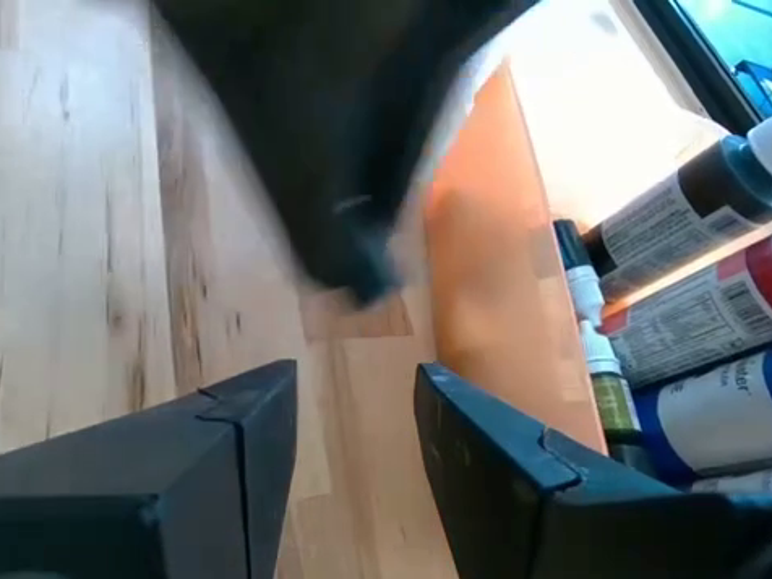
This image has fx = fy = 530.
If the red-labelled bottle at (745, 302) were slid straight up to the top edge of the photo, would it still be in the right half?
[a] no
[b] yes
b
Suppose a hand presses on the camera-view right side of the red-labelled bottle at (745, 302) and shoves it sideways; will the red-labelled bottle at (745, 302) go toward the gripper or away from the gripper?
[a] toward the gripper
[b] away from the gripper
a
